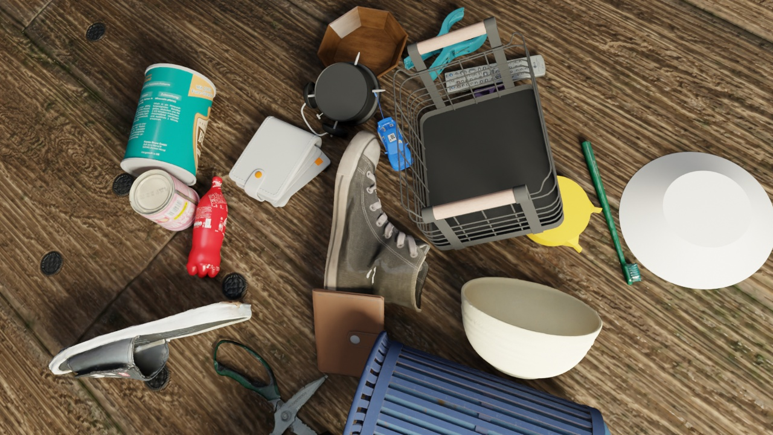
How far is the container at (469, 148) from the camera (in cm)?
65.4
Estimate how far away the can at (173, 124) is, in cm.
79.0
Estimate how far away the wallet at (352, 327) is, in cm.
66.1
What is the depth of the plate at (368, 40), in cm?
81.4
